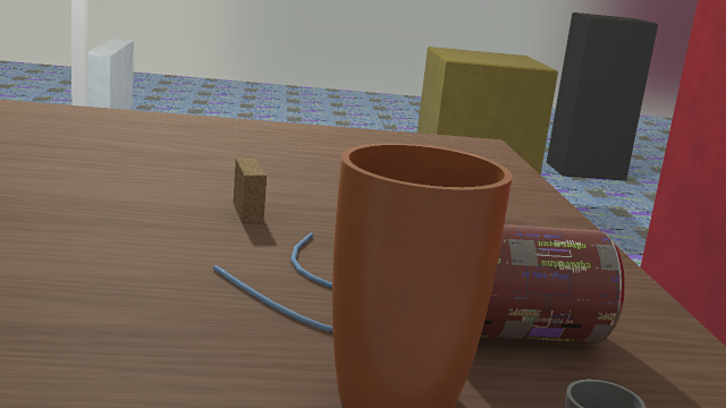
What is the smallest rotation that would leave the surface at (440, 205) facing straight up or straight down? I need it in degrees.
Approx. 90 degrees
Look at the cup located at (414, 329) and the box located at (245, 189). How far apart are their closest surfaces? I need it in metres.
Approx. 0.248 meters
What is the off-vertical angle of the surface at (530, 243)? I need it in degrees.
Approx. 65 degrees
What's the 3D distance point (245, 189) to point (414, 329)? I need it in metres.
Approx. 0.330 meters
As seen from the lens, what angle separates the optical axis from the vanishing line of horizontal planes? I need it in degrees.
Approx. 17 degrees
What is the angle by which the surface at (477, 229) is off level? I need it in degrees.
Approx. 89 degrees
